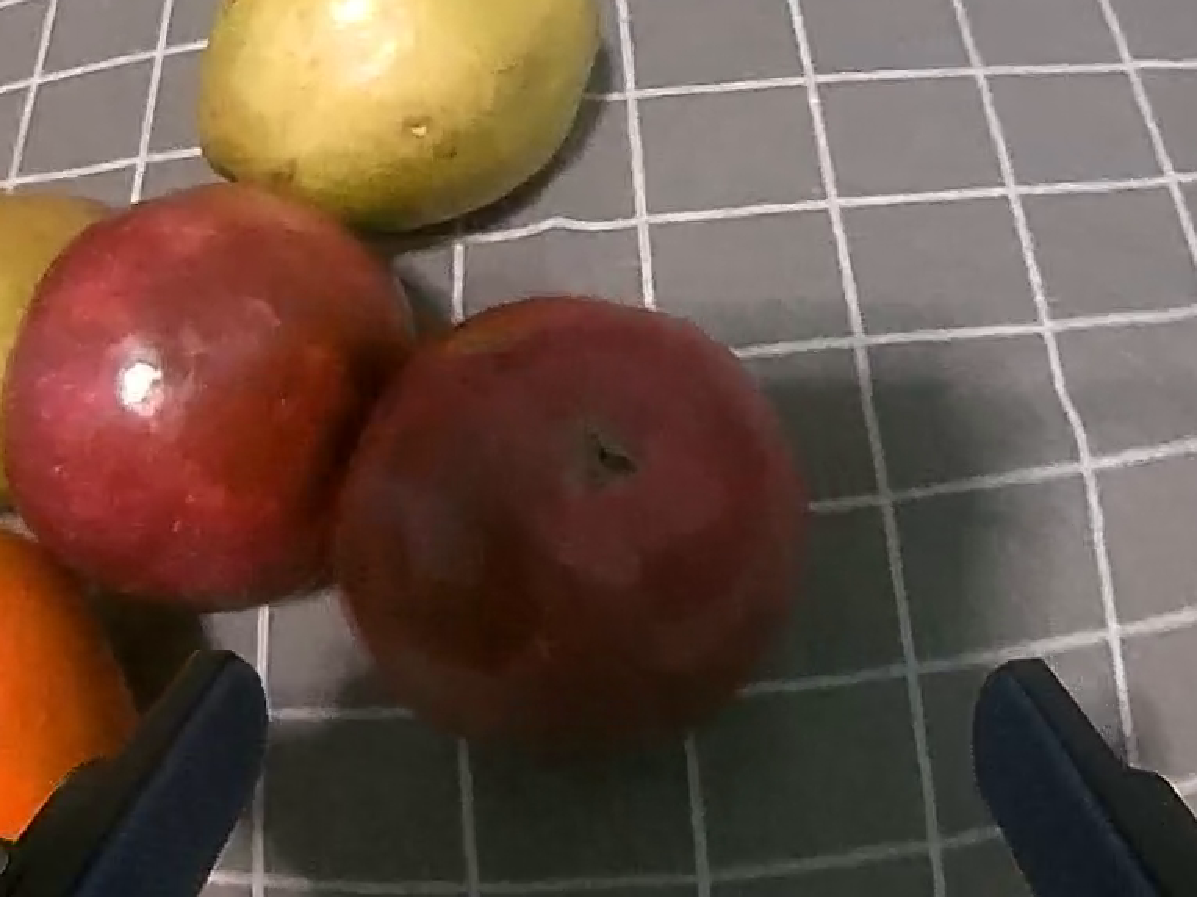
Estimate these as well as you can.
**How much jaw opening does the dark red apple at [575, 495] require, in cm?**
6.4 centimetres

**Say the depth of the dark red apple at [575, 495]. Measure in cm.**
12.0 centimetres

